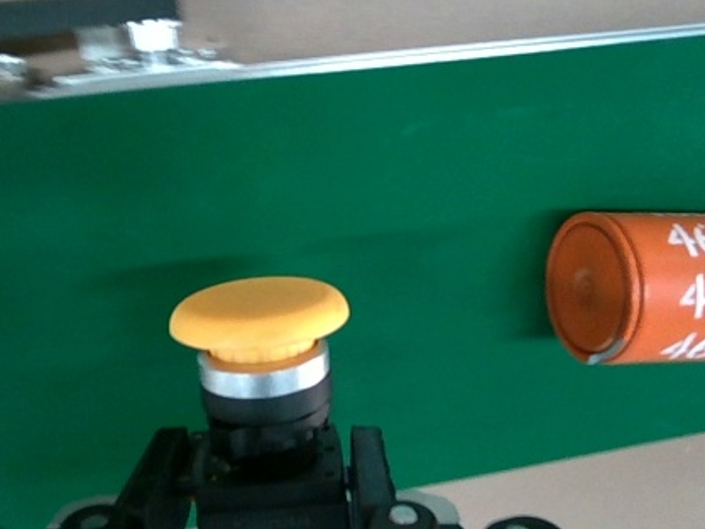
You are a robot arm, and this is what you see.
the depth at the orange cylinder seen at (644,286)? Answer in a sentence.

The orange cylinder seen at (644,286) is at a depth of 18.1 cm.

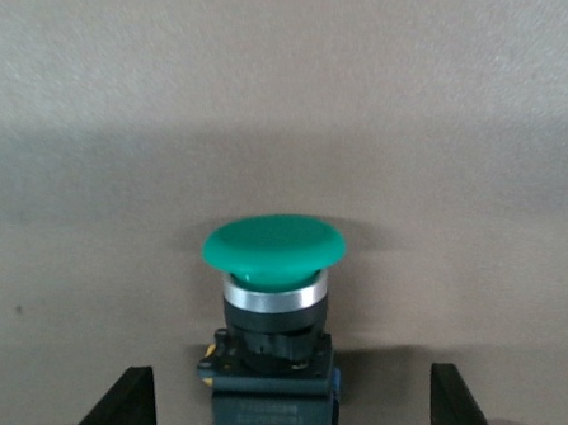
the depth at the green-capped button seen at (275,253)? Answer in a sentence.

The green-capped button seen at (275,253) is at a depth of 12.9 cm.

